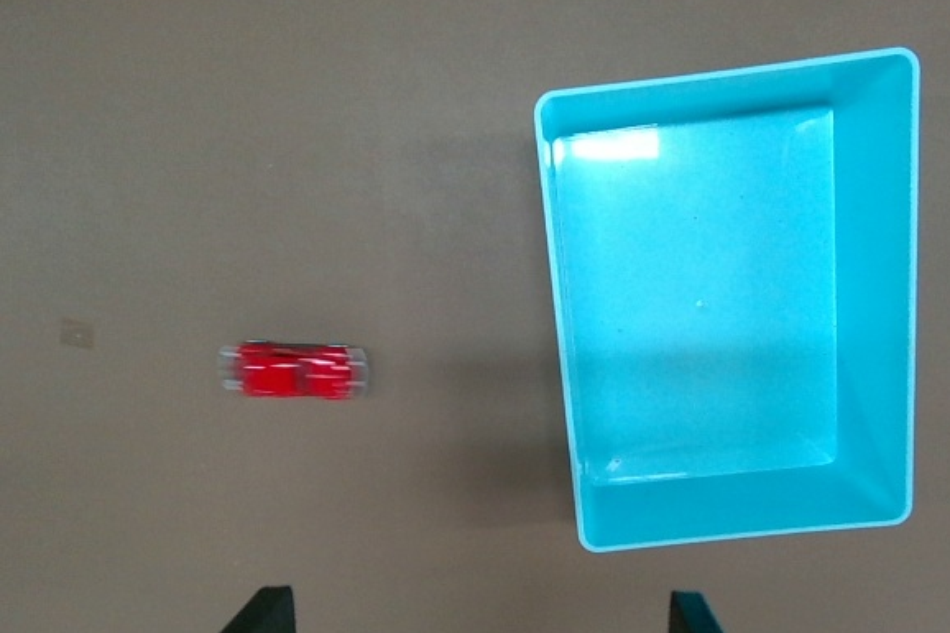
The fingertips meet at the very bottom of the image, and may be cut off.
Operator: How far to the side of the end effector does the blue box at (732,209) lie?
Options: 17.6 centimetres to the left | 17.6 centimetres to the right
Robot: 17.6 centimetres to the right
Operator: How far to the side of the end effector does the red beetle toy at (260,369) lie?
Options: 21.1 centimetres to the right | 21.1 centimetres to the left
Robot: 21.1 centimetres to the left
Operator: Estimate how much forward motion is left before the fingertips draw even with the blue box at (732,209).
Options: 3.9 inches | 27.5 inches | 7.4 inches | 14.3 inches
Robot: 14.3 inches
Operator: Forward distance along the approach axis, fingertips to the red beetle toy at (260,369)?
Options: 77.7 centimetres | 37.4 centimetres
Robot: 37.4 centimetres
